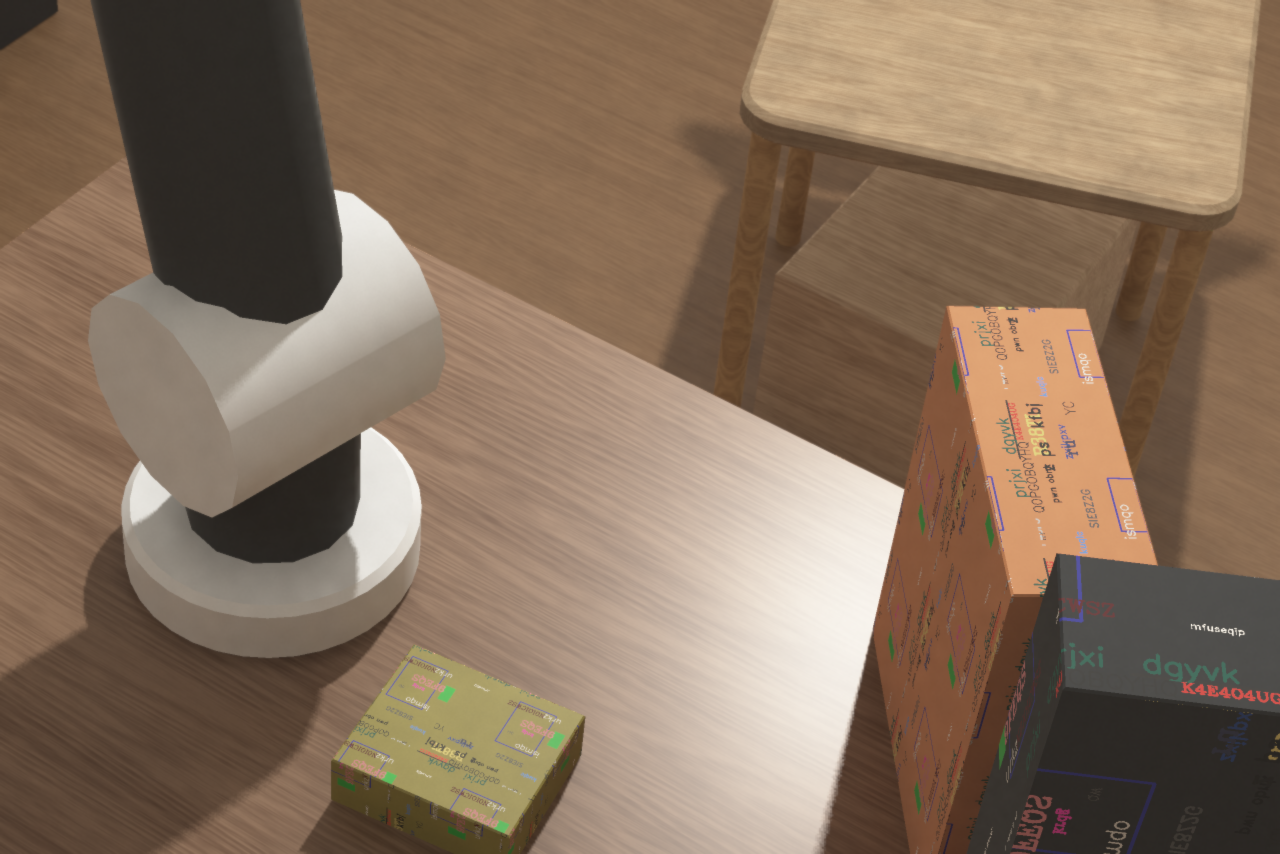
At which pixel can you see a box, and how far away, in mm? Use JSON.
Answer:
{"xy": [991, 543], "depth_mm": 929}

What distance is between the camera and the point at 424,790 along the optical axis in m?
1.030

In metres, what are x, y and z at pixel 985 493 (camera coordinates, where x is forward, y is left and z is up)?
(0.940, -0.131, -0.025)

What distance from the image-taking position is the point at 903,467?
2.452 m

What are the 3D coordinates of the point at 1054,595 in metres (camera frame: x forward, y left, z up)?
(0.764, -0.128, -0.052)

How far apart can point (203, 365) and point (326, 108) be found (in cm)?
188.3

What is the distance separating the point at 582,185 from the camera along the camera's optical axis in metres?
2.777

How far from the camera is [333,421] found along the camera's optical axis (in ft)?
3.405

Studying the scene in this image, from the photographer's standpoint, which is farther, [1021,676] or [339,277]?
[339,277]

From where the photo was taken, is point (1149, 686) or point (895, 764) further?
point (895, 764)

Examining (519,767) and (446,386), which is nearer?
(519,767)

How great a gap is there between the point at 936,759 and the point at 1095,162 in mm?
1205

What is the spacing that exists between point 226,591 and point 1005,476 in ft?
1.173

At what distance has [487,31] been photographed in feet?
9.738

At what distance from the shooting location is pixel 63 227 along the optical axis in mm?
1305

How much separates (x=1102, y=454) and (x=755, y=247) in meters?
1.307

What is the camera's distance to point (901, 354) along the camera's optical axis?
2364mm

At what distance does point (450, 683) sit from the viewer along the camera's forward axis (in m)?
1.072
